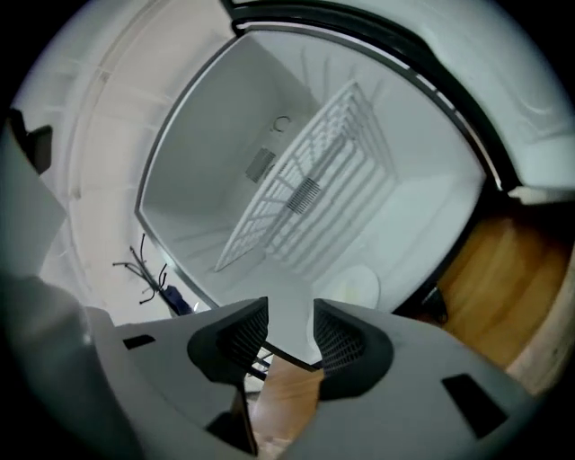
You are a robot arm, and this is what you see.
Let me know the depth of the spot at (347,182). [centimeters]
about 30.5cm
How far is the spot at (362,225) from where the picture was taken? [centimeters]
about 31.3cm
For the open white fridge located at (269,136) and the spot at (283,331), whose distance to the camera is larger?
the open white fridge located at (269,136)
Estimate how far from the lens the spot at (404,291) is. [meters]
about 0.125m
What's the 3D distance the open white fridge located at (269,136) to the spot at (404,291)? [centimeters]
about 42.1cm
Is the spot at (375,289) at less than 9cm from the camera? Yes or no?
no
